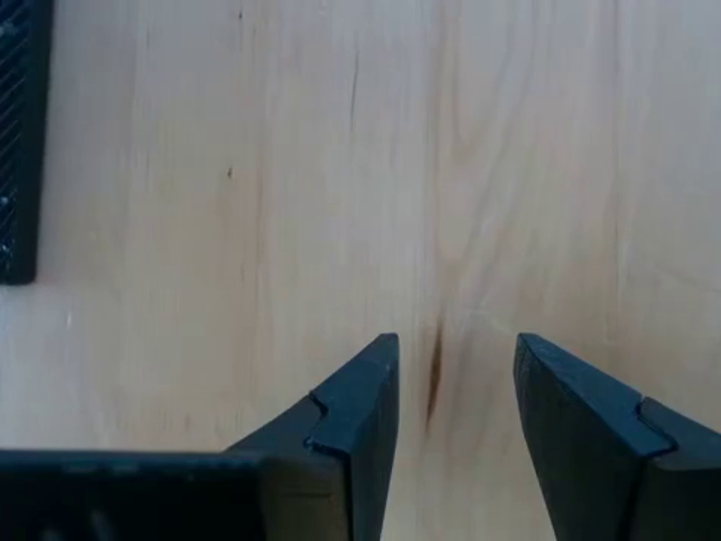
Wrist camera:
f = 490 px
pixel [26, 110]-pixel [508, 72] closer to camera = pixel [508, 72]
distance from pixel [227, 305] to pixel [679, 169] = 122 mm
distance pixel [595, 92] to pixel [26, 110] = 170 mm
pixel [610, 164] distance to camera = 112 mm
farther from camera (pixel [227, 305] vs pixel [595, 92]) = pixel [227, 305]
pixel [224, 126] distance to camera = 146 mm
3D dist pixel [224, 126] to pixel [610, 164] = 106 mm
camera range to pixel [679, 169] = 107 mm
